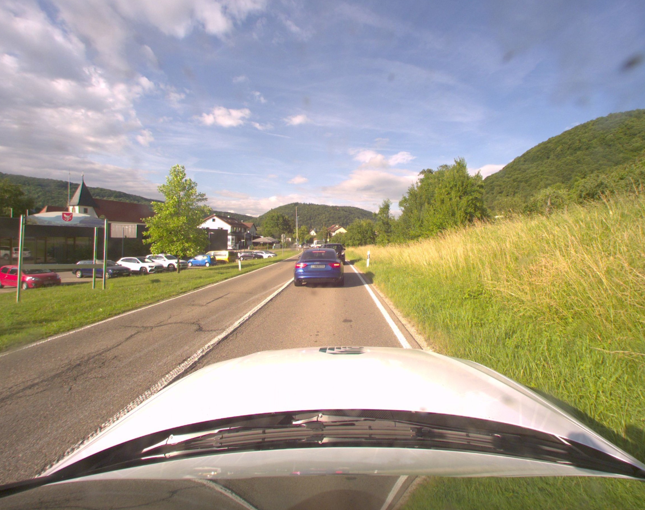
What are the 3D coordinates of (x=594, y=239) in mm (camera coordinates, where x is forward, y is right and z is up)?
(6557, 6946, 388)

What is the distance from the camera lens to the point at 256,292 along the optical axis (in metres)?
9.07

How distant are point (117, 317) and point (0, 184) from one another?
79.9 meters

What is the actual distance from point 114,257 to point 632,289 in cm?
4555

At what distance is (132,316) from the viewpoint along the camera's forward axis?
21.0 feet

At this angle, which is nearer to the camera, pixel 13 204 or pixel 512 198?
pixel 512 198

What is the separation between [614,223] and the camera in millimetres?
6718

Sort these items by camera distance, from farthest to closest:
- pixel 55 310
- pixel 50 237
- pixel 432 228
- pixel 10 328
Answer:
pixel 50 237 → pixel 432 228 → pixel 55 310 → pixel 10 328

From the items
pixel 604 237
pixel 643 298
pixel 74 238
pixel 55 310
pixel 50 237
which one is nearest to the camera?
pixel 643 298

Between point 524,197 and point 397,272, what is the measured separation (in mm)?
54085

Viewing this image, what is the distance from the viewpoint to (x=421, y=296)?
6.54m

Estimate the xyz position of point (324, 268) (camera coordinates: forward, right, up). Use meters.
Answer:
(9.39, 0.09, -0.43)

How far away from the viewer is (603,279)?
13.7 feet

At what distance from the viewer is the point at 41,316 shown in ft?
25.7

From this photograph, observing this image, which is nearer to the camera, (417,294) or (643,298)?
(643,298)

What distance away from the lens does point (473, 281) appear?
710 centimetres

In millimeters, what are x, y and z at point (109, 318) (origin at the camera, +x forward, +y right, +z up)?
(6318, -4617, -1344)

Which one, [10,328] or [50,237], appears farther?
[50,237]

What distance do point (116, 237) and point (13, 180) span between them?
4050 centimetres

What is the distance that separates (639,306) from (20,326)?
11521 millimetres

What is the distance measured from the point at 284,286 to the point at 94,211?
97612mm

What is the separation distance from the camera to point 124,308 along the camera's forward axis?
7.22m

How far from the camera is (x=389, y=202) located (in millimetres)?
34763
